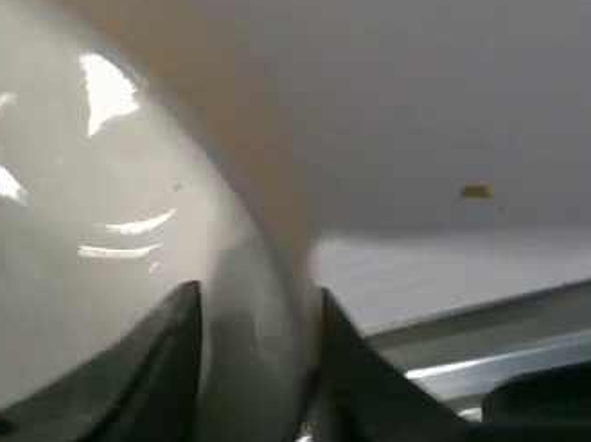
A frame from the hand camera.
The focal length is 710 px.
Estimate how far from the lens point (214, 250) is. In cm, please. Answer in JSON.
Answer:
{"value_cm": 16.3}
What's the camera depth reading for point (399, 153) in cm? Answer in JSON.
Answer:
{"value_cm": 15.0}
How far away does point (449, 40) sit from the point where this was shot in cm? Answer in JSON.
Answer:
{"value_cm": 13.4}
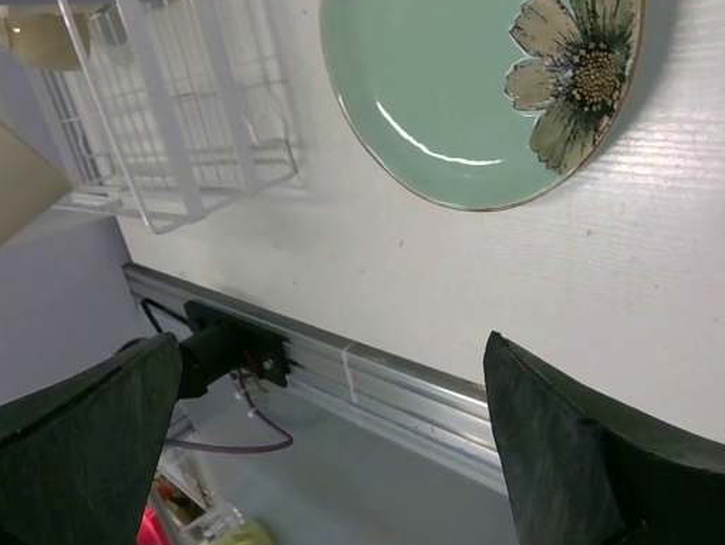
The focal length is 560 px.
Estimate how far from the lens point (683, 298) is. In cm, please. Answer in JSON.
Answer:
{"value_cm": 29.9}
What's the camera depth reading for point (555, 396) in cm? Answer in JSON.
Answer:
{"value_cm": 9.9}
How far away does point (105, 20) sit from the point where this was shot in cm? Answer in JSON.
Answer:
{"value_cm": 59.5}
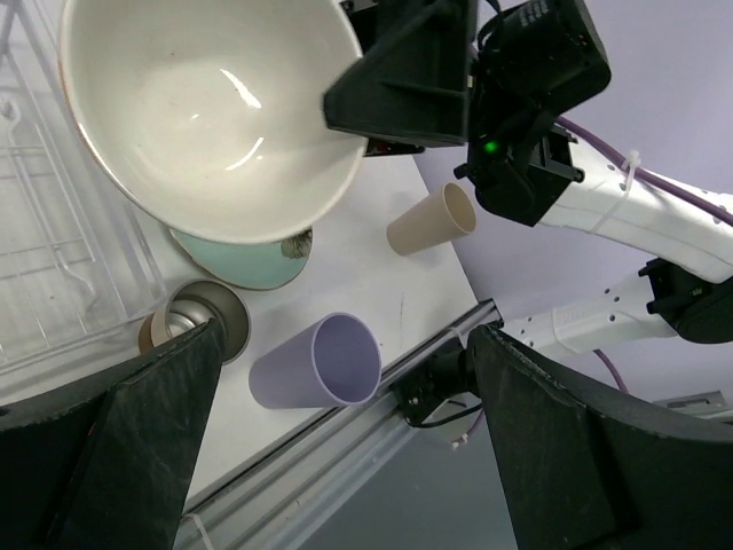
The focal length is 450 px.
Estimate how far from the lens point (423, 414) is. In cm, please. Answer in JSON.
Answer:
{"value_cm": 63.3}
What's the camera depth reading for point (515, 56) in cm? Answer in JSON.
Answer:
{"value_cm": 27.5}
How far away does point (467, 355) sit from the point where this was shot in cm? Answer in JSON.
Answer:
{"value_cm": 63.7}
